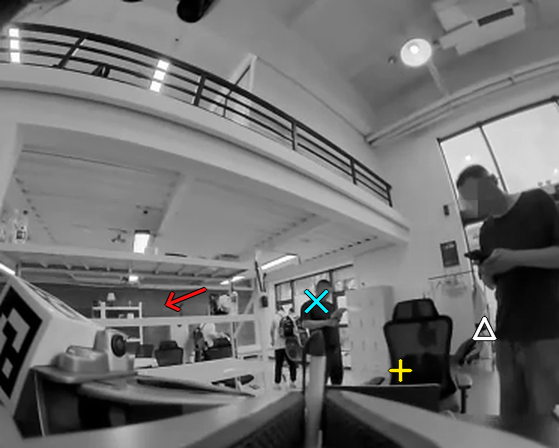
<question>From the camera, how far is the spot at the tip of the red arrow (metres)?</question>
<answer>5.71 m</answer>
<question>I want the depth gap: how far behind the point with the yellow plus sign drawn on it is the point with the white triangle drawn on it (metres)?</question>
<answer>0.96 m</answer>
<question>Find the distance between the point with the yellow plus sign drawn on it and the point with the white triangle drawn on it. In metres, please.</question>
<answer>2.30 m</answer>
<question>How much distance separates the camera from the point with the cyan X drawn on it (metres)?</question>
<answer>2.38 m</answer>
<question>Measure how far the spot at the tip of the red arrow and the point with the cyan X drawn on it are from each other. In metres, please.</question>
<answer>4.98 m</answer>
